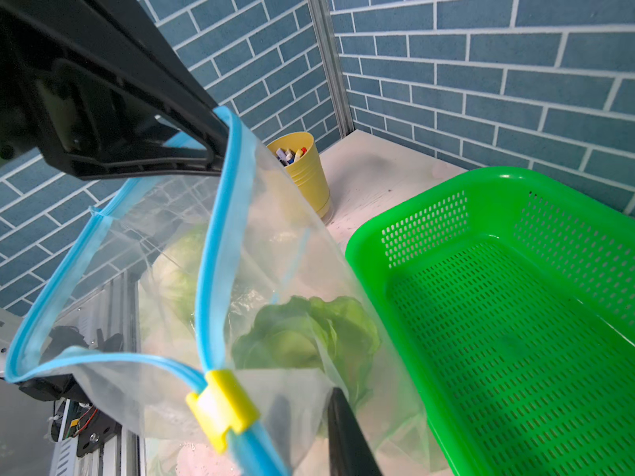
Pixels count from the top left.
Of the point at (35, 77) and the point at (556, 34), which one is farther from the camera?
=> point at (556, 34)
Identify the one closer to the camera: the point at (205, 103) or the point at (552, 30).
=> point at (205, 103)
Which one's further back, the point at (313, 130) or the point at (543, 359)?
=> point at (313, 130)
